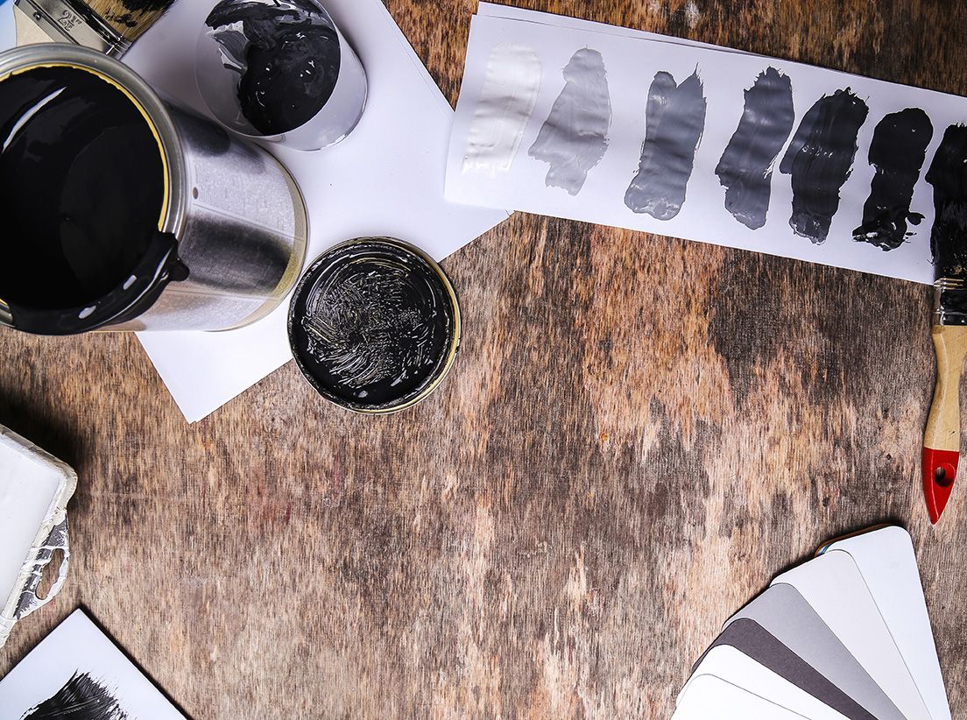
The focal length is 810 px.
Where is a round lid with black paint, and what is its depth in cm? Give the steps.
Pixel: (373, 325)
Edge pixels: (370, 237), (379, 412)
Size in the image = √((379 − 370)² + (412 − 237)²) = 175 px
Actual size ≈ 9.8 cm
Depth = focal length × actual size / size in the image = 810 × 9.8 / 175 = 45.4 cm
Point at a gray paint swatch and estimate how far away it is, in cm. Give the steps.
Pixel: (816, 645)
Edge pixels: (758, 596), (901, 718)
Size in the image = √((901 − 758)² + (718 − 596)²) = 188 px
Actual size ≈ 10.9 cm
Depth = focal length × actual size / size in the image = 810 × 10.9 / 188 = 47.0 cm
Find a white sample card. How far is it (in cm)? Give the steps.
Pixel: (857, 625)
Edge pixels: (810, 561), (924, 718)
Size in the image = √((924 − 810)² + (718 − 561)²) = 194 px
Actual size ≈ 11.3 cm
Depth = focal length × actual size / size in the image = 810 × 11.3 / 194 = 47.2 cm
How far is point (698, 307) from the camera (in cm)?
46.6
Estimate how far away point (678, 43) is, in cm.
46.0
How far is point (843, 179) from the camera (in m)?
0.46
